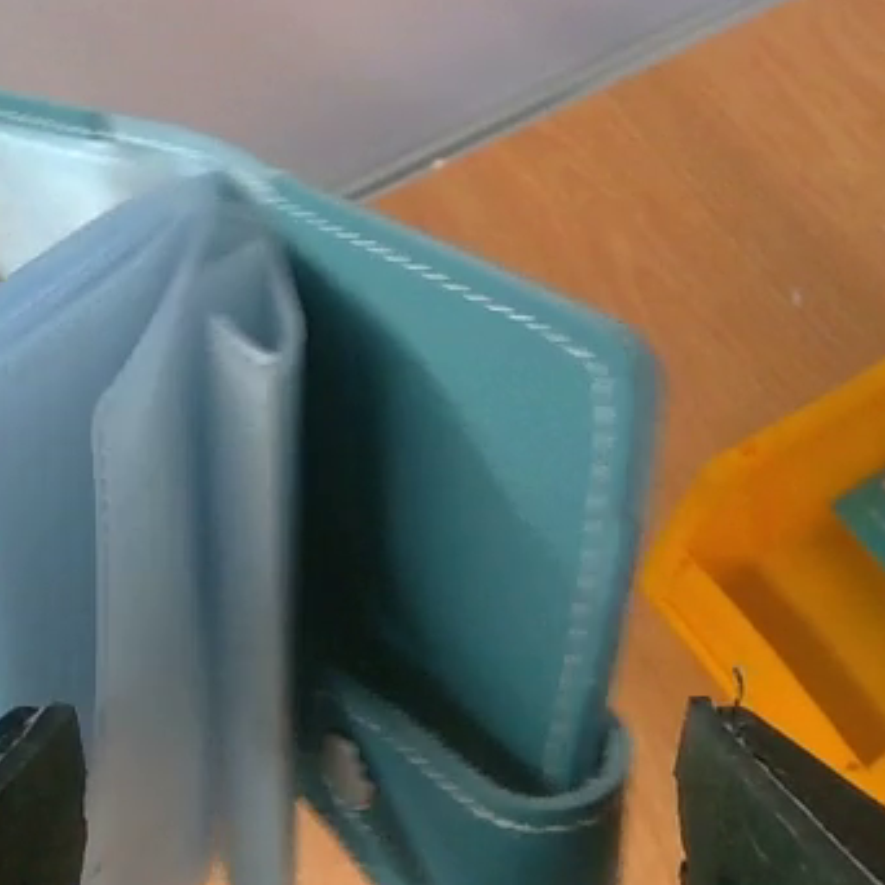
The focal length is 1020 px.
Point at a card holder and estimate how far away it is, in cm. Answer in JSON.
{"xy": [441, 425], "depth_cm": 10.9}
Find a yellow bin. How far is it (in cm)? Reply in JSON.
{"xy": [769, 588], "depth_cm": 41.9}
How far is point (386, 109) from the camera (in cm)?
68.5
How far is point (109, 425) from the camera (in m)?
0.106
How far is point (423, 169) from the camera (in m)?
0.675
